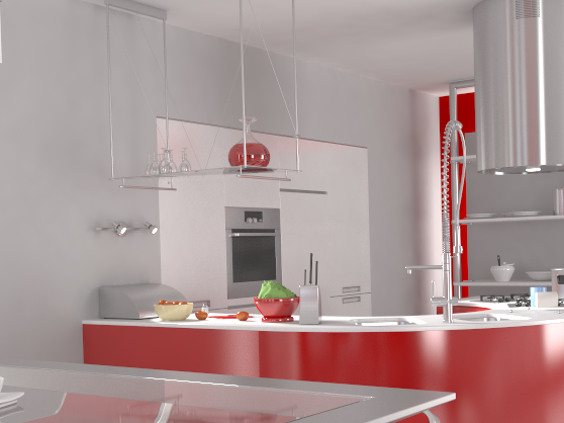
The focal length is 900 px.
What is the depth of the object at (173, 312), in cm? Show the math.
Opposite edges: (154, 308), (193, 306)
Actual size ≈ 20.3 cm
Size in pixels = √((193 − 154)² + (308 − 306)²) = 39 px
Distance = focal length × actual size / size in pixels = 900 × 20.3 / 39 = 468.5 cm
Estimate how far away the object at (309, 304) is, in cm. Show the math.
Opposite edges: (310, 285), (310, 324)
Actual size ≈ 18.3 cm
Size in pixels = 324 − 285 = 39 px
Distance = focal length × actual size / size in pixels = 900 × 18.3 / 39 = 422.3 cm
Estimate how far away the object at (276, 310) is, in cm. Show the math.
Opposite edges: (254, 304), (299, 302)
Actual size ≈ 21.9 cm
Size in pixels = √((299 − 254)² + (304 − 302)²) = 45 px
Distance = focal length × actual size / size in pixels = 900 × 21.9 / 45 = 438.0 cm
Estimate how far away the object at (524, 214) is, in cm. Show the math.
Opposite edges: (509, 214), (539, 213)
Actual size ≈ 24.1 cm
Size in pixels = √((539 − 509)² + (214 − 213)²) = 30 px
Distance = focal length × actual size / size in pixels = 900 × 24.1 / 30 = 723.0 cm
